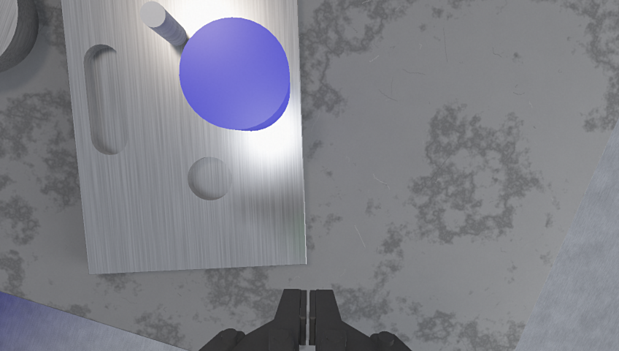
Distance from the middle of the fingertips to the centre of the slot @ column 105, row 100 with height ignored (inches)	6
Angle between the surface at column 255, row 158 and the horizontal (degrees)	0
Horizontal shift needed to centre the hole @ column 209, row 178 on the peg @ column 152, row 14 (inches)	3
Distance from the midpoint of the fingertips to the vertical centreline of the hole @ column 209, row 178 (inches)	3
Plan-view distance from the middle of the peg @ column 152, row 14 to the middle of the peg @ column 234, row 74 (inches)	2
